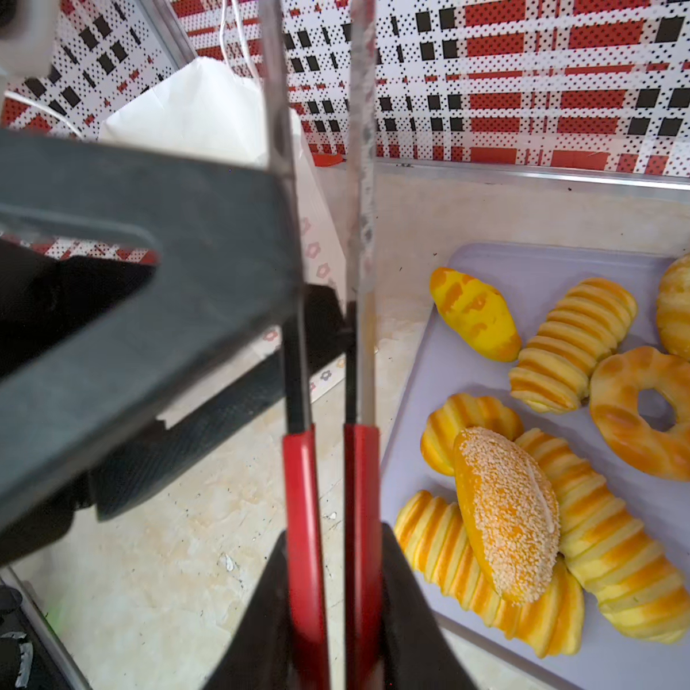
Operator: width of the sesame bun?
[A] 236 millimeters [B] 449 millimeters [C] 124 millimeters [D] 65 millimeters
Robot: D
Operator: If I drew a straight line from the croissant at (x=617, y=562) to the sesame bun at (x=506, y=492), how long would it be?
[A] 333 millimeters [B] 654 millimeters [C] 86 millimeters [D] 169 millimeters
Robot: C
